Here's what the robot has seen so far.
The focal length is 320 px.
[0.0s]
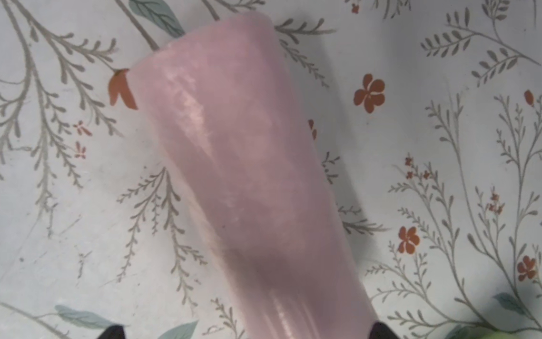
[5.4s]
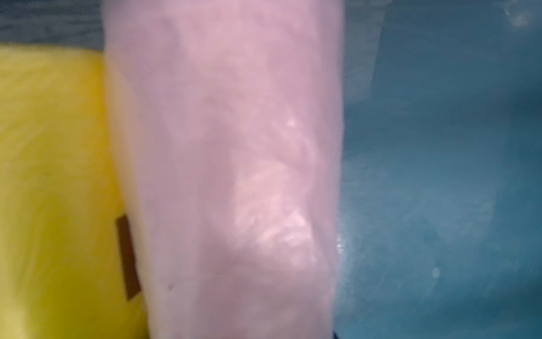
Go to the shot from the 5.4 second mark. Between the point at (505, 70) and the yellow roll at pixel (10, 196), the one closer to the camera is the yellow roll at pixel (10, 196).
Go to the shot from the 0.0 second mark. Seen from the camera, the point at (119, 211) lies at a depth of 0.12 meters.
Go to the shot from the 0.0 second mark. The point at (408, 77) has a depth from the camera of 0.16 meters.
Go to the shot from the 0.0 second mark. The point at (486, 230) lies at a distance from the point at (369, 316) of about 0.11 meters.
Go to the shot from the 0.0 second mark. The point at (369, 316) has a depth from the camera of 0.12 meters.
